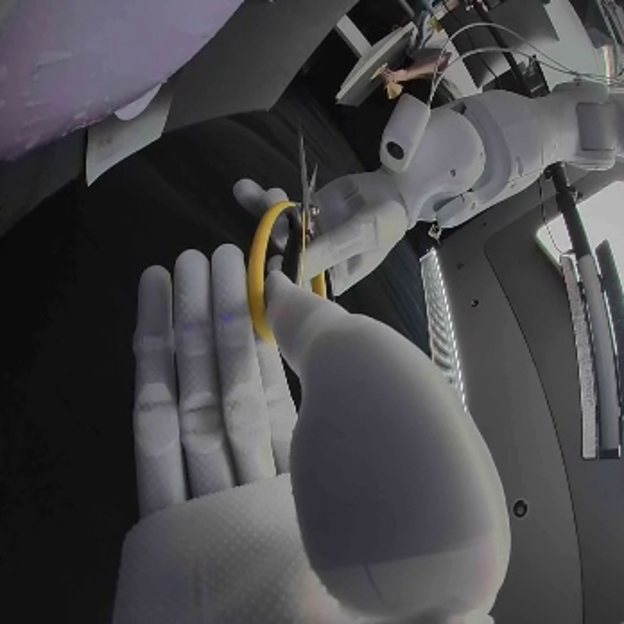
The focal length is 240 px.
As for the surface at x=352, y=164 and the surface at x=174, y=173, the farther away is the surface at x=352, y=164.
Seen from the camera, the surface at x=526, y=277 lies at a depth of 151.4 cm.
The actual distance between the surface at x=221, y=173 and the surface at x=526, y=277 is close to 218.0 cm.
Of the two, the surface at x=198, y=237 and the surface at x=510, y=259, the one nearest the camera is the surface at x=198, y=237.
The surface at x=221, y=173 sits 82.8 cm from the camera.
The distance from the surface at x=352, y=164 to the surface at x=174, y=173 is 189.0 cm.
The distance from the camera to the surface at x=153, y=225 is 56.1 cm.
